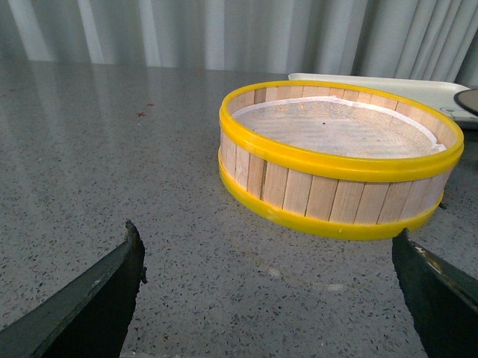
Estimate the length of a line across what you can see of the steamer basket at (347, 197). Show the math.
True span ~ 18.0 cm
Edges: (221, 141), (446, 178)
Span in the image = sqrt((446 - 221)**2 + (178 - 141)**2) = 228 px
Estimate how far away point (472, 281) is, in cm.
7.5
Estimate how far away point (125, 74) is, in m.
0.67
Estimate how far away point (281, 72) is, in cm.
73.0
